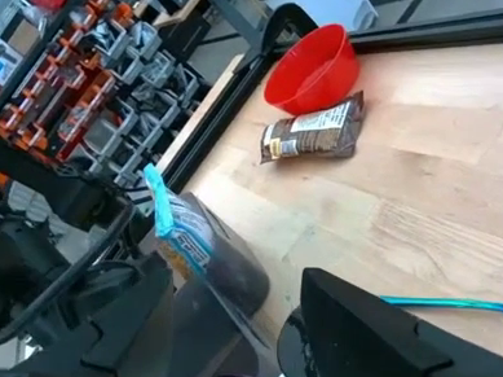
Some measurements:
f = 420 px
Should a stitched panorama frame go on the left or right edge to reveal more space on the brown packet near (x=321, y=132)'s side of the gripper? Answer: right
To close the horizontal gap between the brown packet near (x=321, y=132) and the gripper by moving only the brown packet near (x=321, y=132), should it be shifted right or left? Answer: left
